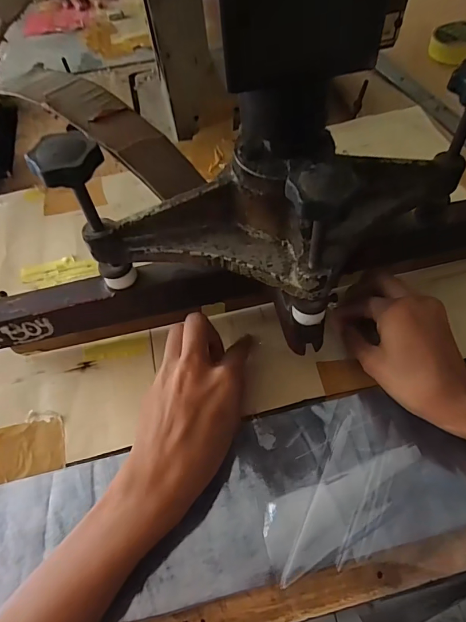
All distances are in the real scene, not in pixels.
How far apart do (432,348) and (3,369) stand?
0.33 m

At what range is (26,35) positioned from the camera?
729 mm

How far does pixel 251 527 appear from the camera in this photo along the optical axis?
0.24 meters

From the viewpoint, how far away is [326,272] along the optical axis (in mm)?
225

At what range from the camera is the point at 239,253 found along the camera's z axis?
25.2 centimetres

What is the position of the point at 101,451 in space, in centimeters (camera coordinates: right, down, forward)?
(-9.7, 10.5, 28.9)

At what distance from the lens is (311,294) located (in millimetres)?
234

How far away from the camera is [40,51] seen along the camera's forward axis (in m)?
0.69

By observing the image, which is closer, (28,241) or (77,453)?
(77,453)

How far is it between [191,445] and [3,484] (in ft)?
0.49

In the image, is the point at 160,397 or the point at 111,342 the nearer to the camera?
the point at 160,397

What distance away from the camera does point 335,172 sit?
185mm

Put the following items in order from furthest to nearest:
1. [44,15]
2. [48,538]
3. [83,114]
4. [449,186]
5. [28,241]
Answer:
[44,15] > [28,241] > [83,114] > [449,186] > [48,538]

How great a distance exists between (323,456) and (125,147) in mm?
269

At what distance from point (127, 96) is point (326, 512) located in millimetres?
585

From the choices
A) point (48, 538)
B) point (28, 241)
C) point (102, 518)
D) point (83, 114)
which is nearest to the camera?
point (102, 518)

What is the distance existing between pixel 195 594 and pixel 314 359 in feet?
0.60

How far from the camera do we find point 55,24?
74.0cm

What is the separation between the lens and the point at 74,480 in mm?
274

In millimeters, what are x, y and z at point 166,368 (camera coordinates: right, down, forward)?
(-44, 39, 262)

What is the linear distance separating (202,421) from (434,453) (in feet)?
0.53

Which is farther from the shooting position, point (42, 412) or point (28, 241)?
point (28, 241)

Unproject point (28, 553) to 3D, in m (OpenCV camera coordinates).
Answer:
(-0.131, 0.157, 0.248)
